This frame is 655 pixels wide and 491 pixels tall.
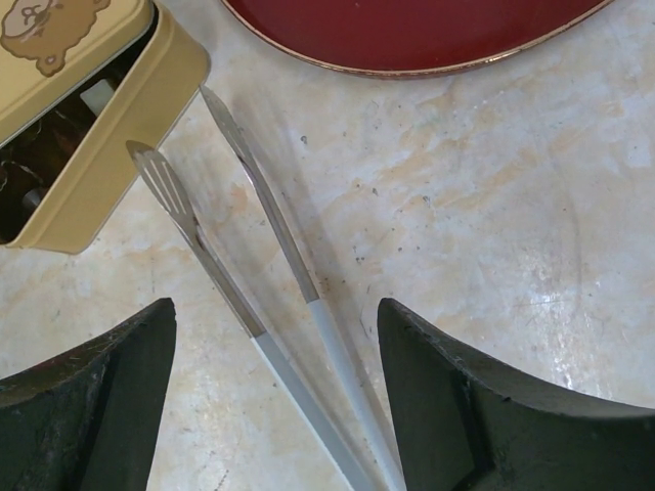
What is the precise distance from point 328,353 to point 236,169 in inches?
5.18

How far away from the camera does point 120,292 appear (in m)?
0.301

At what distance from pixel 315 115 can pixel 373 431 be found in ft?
0.635

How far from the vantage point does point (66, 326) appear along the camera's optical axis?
0.309 meters

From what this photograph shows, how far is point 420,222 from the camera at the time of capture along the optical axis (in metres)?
0.261

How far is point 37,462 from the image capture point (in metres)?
0.061

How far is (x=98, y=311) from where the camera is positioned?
11.94 inches

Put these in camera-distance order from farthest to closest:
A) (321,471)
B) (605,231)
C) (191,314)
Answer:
(191,314), (321,471), (605,231)

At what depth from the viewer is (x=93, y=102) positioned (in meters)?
0.243

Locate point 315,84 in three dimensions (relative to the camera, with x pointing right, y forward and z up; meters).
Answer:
(-0.008, 0.281, 0.102)

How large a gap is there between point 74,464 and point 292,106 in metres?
0.248

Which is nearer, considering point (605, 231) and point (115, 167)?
point (605, 231)

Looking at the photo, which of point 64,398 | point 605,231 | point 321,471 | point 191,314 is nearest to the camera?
point 64,398

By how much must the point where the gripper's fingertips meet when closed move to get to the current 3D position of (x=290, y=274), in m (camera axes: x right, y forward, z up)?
(-0.007, 0.128, 0.003)

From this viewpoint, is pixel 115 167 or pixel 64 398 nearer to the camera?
pixel 64 398

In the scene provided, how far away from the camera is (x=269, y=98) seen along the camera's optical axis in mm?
288

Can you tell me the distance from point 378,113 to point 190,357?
0.643 ft

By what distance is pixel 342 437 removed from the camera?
260 mm

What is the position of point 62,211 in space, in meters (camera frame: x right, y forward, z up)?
(-0.167, 0.264, 0.022)

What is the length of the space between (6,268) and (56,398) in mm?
333

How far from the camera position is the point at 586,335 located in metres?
0.238

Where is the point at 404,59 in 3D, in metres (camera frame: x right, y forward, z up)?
(0.045, 0.265, 0.109)

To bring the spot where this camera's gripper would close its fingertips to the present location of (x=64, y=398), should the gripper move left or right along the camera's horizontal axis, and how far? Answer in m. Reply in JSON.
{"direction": "left", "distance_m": 0.026}

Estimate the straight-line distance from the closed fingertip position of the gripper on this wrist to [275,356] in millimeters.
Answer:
132

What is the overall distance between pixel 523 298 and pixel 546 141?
8.6 centimetres

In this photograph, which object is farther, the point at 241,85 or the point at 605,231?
the point at 241,85

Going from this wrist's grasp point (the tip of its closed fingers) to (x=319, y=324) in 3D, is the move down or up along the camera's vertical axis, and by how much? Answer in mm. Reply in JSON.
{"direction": "down", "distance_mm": 26}
